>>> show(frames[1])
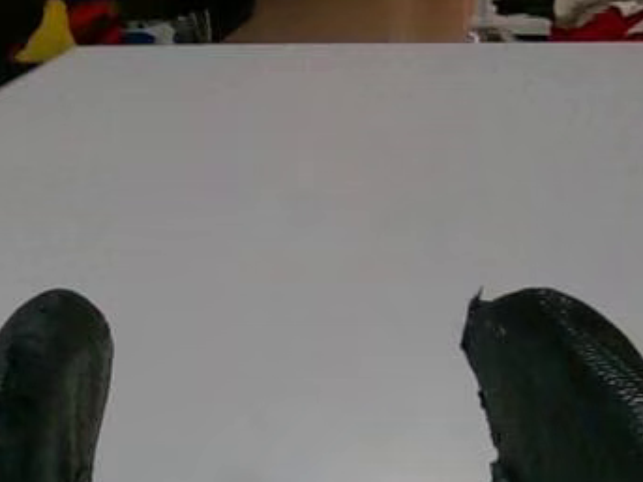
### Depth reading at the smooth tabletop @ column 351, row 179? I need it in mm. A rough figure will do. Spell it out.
Four hundred sixty-two millimetres.

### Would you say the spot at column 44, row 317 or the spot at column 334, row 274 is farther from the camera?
The spot at column 334, row 274.

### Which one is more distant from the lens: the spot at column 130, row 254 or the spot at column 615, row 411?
The spot at column 130, row 254.

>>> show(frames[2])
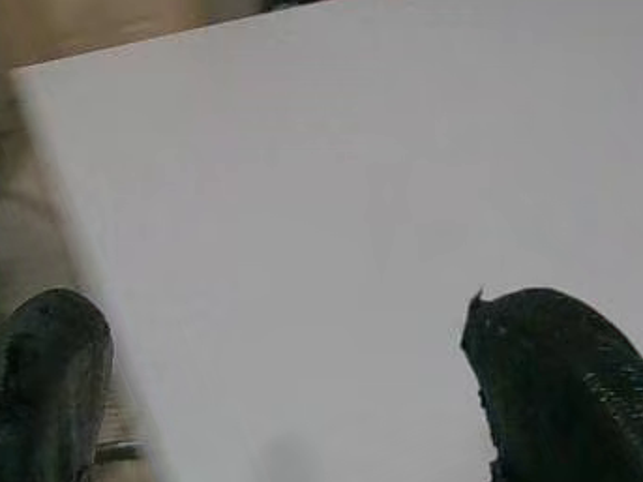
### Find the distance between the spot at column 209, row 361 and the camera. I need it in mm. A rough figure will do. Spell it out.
Two hundred forty-nine millimetres.

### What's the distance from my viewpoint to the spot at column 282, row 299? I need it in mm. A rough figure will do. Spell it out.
Two hundred seventy-five millimetres.

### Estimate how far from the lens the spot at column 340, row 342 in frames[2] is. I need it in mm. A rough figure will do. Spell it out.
Two hundred fifty-one millimetres.

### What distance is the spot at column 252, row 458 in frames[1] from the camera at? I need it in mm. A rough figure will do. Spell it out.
Two hundred sixty-seven millimetres.

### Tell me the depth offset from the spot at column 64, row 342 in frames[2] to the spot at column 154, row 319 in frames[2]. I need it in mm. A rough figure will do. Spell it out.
One hundred eighty-eight millimetres.

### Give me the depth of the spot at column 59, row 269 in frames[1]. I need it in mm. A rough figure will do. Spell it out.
Three hundred ninety-five millimetres.

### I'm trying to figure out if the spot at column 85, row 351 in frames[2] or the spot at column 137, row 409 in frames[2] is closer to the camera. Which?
The spot at column 85, row 351 in frames[2].

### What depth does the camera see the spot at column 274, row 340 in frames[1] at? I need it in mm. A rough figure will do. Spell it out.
Three hundred twenty-six millimetres.

